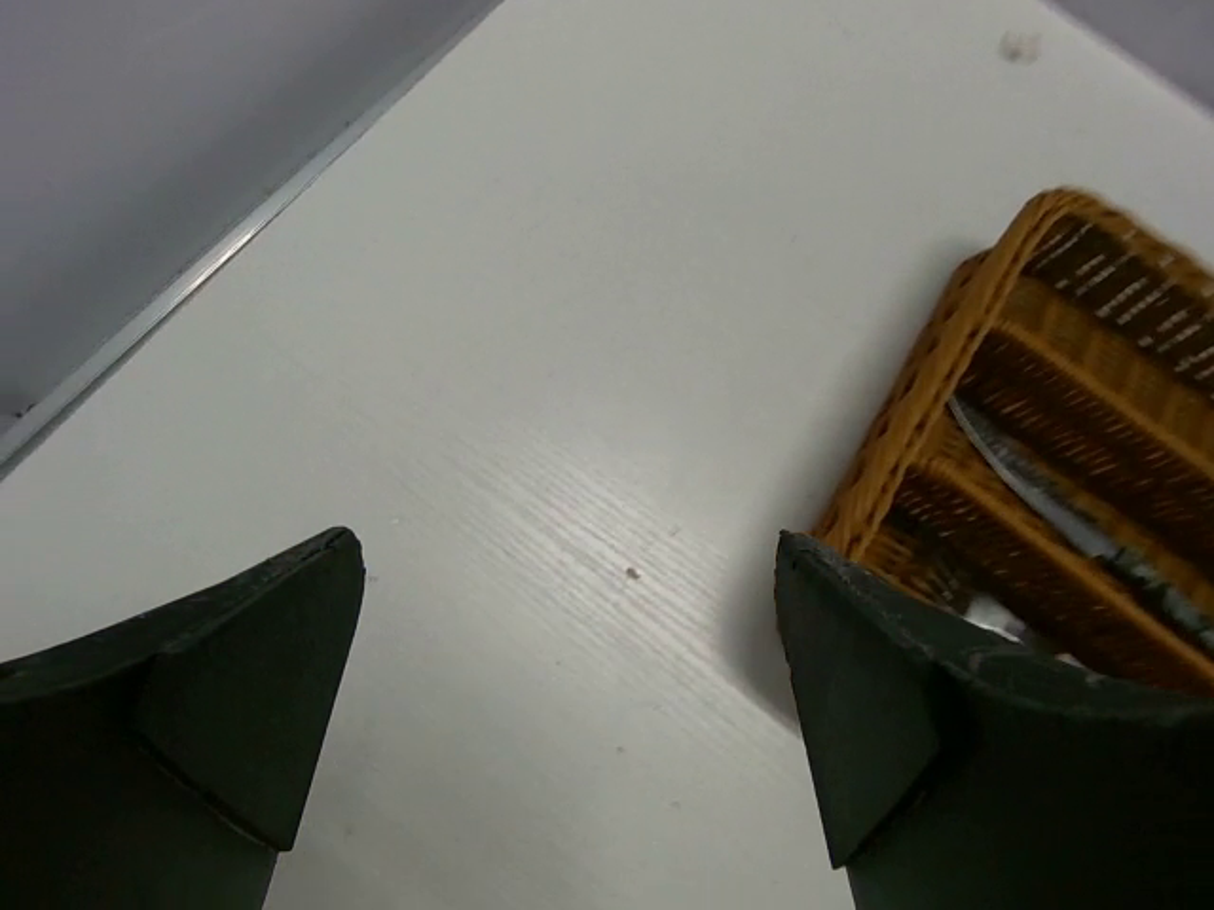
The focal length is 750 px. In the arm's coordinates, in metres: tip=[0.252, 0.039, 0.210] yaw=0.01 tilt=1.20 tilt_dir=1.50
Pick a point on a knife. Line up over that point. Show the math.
Knife: at (1027, 482)
Spot straight below the gripper: (497, 629)
Gap right in the picture ≈ 0.273 m
Gap up in the picture ≈ 0.079 m
Picture right, in the arm's axes = (cos(yaw), sin(yaw)) = (cos(0.01), sin(0.01)) = (1.000, 0.010)
Picture up, in the arm's axes = (-sin(yaw), cos(yaw)) = (-0.010, 1.000)
Move = gap right * picture right + gap up * picture up = 0.273 * (1.000, 0.010) + 0.079 * (-0.010, 1.000) = (0.272, 0.082) m
Target = tip + move = (0.252, 0.039) + (0.272, 0.082) = (0.524, 0.121) m
Length of the move = sqrt(0.272^2 + 0.082^2) = 0.284 m
Already lined up (within 0.02 m)? 0.284 >= 0.02, so no
